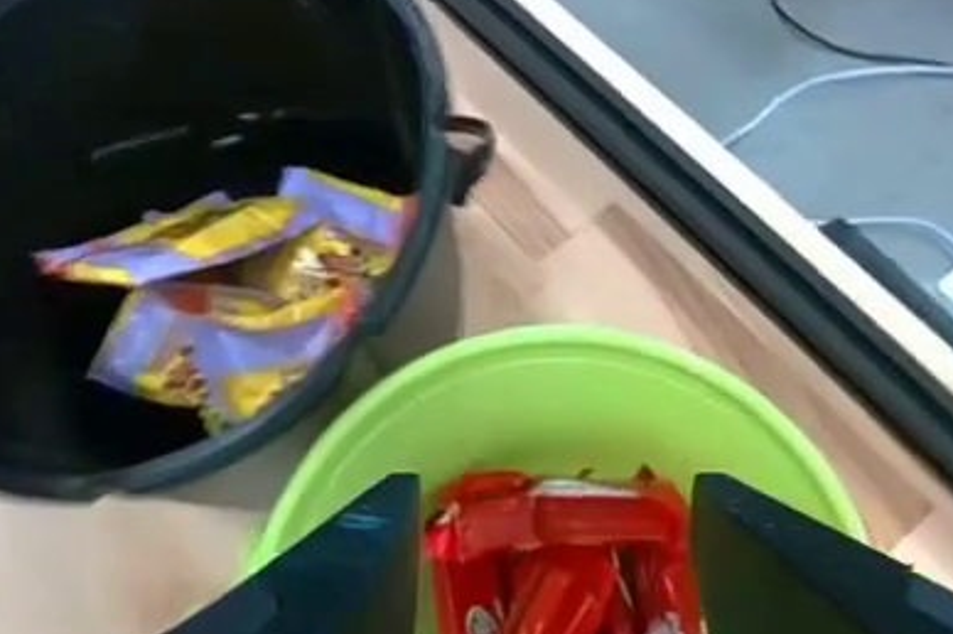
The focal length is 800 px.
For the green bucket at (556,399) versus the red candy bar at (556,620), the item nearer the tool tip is the green bucket.
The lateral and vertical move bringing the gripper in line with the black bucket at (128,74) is 5.6 in left and 2.3 in up.
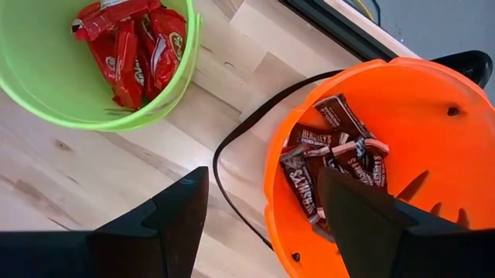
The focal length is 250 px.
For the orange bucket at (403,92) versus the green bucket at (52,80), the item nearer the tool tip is the orange bucket.
